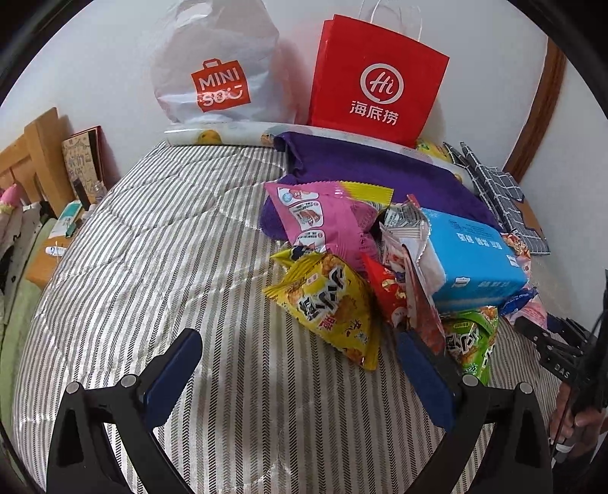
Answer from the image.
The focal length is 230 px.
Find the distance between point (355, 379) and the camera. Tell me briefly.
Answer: Close to 14.0 centimetres.
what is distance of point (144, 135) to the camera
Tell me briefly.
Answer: Looks like 44.5 centimetres.
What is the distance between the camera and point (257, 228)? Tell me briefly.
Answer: 22.4 centimetres or so.
